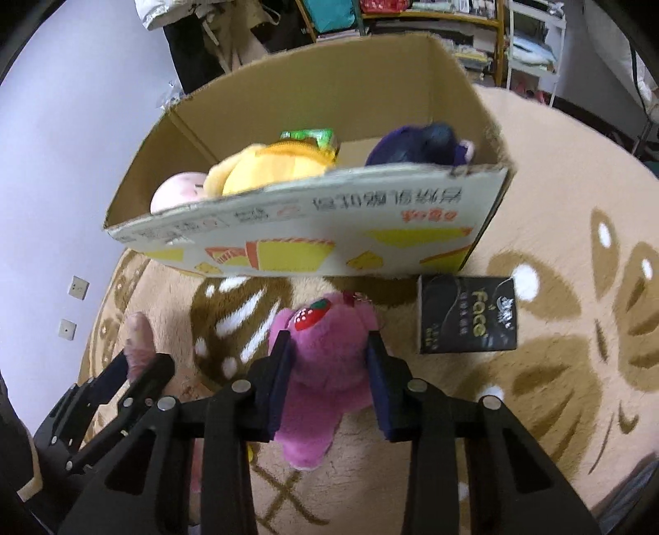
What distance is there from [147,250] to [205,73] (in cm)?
91.5

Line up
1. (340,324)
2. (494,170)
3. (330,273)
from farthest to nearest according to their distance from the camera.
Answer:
(330,273) > (340,324) > (494,170)

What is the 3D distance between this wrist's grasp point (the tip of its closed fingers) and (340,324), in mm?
25

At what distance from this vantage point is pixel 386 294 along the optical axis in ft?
0.572

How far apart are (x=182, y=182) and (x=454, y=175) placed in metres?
0.183

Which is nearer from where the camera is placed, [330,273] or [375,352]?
[375,352]

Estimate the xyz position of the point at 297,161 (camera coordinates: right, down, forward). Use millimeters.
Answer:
(-18, -66, 139)

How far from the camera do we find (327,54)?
138 mm

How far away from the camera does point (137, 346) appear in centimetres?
12.8

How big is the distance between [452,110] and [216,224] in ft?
0.497

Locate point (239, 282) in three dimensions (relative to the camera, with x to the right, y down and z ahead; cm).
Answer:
(-7.7, 0.9, 21.2)

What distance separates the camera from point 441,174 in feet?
0.237

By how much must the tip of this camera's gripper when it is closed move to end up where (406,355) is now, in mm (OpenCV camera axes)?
(50, 18, 26)

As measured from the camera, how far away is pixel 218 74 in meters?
0.675

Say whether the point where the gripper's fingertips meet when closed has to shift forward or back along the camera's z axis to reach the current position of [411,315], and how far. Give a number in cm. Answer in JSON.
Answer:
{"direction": "forward", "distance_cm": 3.5}

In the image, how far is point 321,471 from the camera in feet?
0.454

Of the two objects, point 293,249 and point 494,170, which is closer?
point 494,170

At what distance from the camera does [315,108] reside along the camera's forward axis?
0.617ft

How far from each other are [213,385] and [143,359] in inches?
2.91

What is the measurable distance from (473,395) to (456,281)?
0.251 ft

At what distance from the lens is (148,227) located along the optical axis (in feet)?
0.378

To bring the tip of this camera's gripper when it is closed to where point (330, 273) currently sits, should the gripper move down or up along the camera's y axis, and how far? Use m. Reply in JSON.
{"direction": "up", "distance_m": 0.036}

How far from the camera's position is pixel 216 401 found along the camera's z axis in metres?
0.065

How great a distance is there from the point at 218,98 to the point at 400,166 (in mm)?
200

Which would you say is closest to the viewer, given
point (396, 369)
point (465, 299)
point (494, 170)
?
point (494, 170)

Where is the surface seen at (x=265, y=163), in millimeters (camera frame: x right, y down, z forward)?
(-37, -64, 136)

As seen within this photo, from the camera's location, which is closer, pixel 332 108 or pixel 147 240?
pixel 147 240
